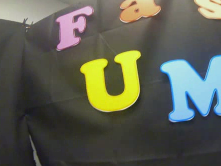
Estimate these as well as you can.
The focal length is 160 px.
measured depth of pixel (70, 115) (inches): 35
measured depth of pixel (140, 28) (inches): 33
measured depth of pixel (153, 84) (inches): 29
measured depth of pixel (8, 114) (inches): 37
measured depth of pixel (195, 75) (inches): 26
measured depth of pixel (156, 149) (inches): 25
